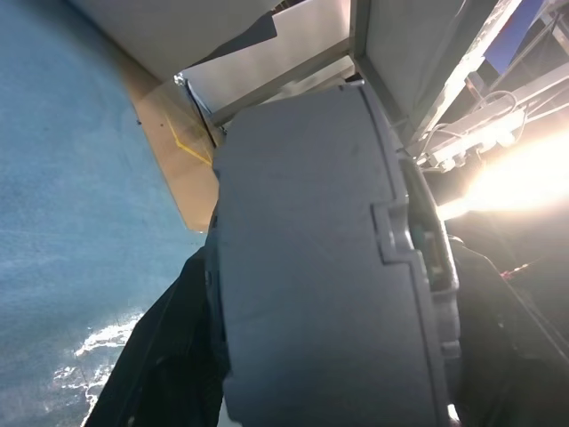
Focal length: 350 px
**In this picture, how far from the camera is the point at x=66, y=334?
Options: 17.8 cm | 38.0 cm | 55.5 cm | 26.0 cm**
17.8 cm

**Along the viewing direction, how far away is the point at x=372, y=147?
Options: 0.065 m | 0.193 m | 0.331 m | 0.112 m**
0.065 m

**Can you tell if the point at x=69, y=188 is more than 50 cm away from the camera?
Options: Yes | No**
No

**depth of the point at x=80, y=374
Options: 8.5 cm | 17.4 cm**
17.4 cm

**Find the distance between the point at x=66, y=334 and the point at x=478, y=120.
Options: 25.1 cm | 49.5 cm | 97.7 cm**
97.7 cm

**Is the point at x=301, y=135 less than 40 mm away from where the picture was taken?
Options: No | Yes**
No

